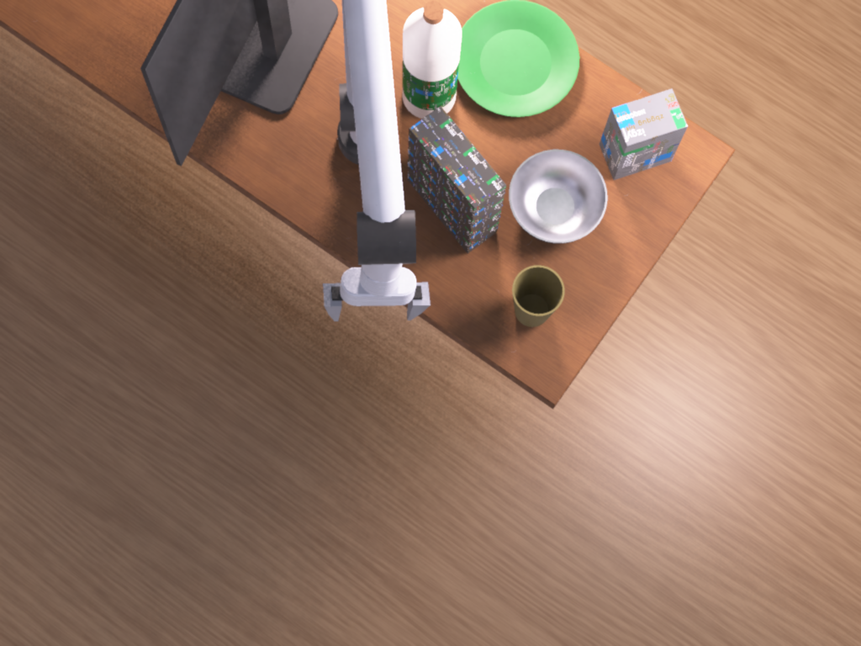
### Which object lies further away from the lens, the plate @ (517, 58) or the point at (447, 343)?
point at (447, 343)

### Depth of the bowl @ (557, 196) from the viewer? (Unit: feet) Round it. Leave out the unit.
8

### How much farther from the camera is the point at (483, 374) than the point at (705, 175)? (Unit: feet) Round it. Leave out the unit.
2

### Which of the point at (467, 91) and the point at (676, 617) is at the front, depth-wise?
point at (467, 91)

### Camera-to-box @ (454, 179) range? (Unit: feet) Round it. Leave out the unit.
8

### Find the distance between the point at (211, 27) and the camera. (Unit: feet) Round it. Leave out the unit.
7

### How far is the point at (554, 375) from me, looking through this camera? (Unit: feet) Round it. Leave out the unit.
8

